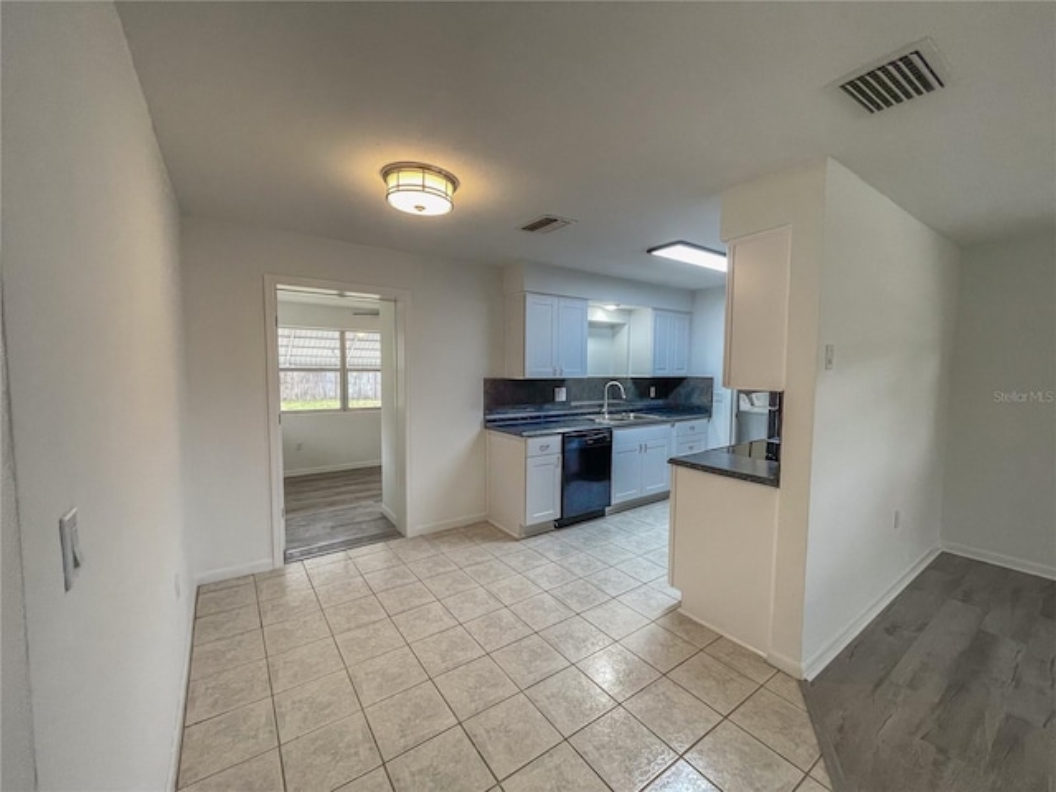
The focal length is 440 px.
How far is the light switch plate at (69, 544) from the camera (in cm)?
82.0
